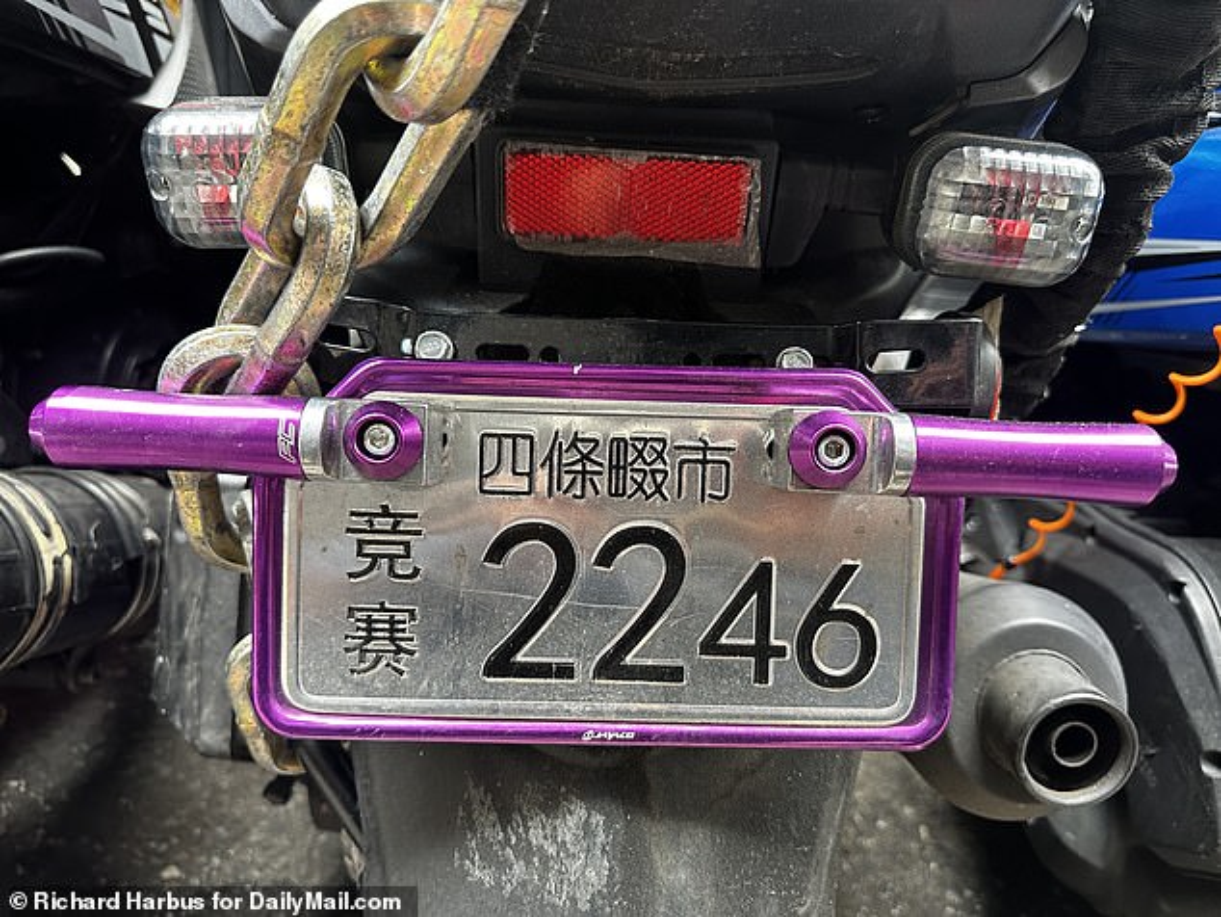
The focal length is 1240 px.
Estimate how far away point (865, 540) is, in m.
0.39
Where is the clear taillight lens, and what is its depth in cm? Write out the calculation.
Location: (998, 209)
Edge pixels: (898, 209), (1098, 210)
Apparent span = sqrt((1098 - 898)**2 + (210 - 209)**2) = 200 px
Actual span ~ 6.4 cm
Distance from the camera = focal length * actual span / apparent span = 1240 * 6.4 / 200 = 39.7 cm
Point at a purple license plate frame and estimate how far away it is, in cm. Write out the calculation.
Location: (597, 731)
Edge pixels: (257, 563), (956, 563)
Apparent span = 956 - 257 = 699 px
Actual span ~ 21.8 cm
Distance from the camera = focal length * actual span / apparent span = 1240 * 21.8 / 699 = 38.7 cm
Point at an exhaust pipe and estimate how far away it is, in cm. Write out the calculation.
Location: (1031, 707)
Edge pixels: (1027, 584), (1033, 815)
Apparent span = sqrt((1033 - 1027)**2 + (815 - 584)**2) = 231 px
Actual span ~ 9.0 cm
Distance from the camera = focal length * actual span / apparent span = 1240 * 9.0 / 231 = 48.3 cm
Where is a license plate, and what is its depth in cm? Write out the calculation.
Location: (607, 576)
Edge pixels: (260, 571), (954, 576)
Apparent span = sqrt((954 - 260)**2 + (576 - 571)**2) = 694 px
Actual span ~ 21.6 cm
Distance from the camera = focal length * actual span / apparent span = 1240 * 21.6 / 694 = 38.6 cm
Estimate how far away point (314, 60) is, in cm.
31.0
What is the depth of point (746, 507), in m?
0.38
